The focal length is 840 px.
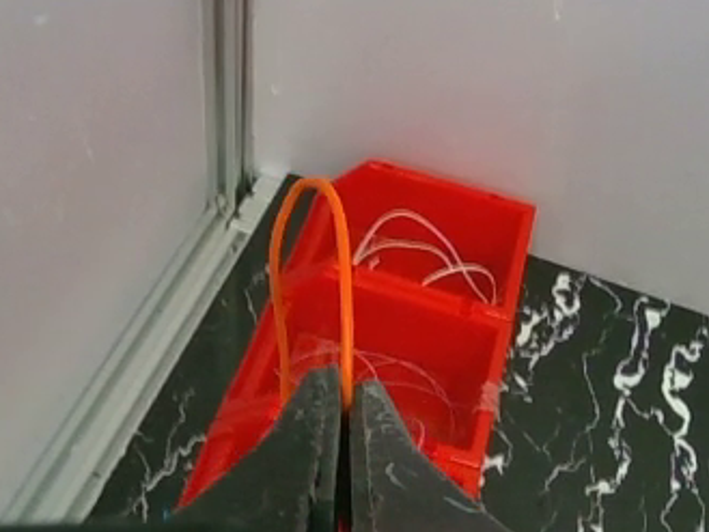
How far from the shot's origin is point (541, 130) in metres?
0.64

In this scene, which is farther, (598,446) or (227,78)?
(227,78)

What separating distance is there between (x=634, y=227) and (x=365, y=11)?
0.28 m

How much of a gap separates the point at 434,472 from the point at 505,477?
535 millimetres

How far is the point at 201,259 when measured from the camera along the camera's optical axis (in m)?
0.74

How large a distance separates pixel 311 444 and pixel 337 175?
657 mm

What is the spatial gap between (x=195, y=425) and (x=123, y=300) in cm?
13.1

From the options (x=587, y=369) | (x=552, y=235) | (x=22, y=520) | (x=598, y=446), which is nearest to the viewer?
(x=22, y=520)

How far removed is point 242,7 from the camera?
25.17 inches

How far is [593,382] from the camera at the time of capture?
668mm

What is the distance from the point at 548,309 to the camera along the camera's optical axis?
71.0cm

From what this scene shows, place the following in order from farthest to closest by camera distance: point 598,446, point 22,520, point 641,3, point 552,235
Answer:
point 552,235
point 598,446
point 22,520
point 641,3

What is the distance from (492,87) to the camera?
630 mm

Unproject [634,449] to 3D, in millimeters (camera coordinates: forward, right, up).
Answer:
(633, 214, -140)

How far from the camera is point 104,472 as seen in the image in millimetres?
581

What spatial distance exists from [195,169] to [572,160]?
314 mm

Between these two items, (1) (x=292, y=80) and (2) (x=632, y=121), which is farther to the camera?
(1) (x=292, y=80)

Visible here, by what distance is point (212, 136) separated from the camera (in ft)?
2.39

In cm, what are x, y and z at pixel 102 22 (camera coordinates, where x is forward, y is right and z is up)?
(50.5, -15.0, 14.5)

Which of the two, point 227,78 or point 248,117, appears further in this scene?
point 248,117

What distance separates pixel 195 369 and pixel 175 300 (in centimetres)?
9.2

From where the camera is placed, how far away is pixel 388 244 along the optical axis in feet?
2.35

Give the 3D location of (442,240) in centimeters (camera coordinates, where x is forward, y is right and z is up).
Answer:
(71.0, 7.4, 2.2)
